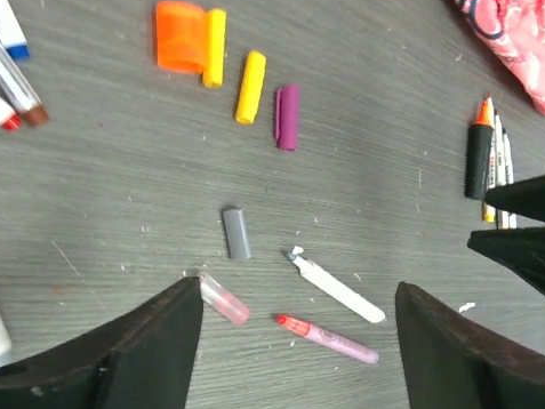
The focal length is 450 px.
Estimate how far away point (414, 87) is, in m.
0.387
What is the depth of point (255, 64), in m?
0.267
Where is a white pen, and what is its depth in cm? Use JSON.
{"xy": [310, 270], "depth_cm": 30.5}
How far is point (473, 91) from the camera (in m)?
0.453
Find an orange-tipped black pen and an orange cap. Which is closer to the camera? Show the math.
Orange-tipped black pen: pixel (482, 129), depth ≈ 44.2 cm
Orange cap: pixel (181, 21), depth ≈ 23.2 cm
Compare the depths: 23.2 < 44.2
Closer to the camera: orange cap
